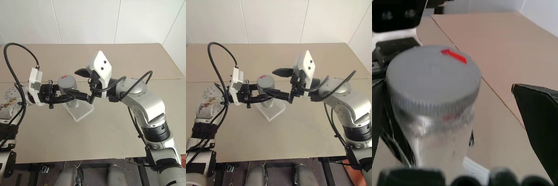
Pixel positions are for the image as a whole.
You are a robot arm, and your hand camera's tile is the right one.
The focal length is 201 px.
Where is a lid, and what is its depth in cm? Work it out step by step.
Location: (432, 77)
Edges: (386, 80), (480, 80)
Span in pixels = 480 - 386 = 94 px
Real span ≈ 4.6 cm
Distance = focal length · real span / span in pixels = 201 · 4.6 / 94 = 9.8 cm
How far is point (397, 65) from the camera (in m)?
0.107
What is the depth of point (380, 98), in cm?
9.0
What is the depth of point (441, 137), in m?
0.100
